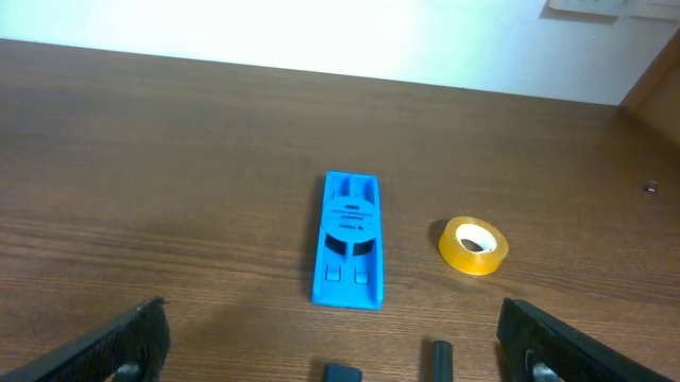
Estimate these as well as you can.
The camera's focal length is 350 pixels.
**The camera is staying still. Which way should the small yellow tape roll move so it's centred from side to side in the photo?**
left

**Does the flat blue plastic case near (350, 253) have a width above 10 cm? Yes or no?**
No

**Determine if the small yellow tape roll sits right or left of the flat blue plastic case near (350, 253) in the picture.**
right

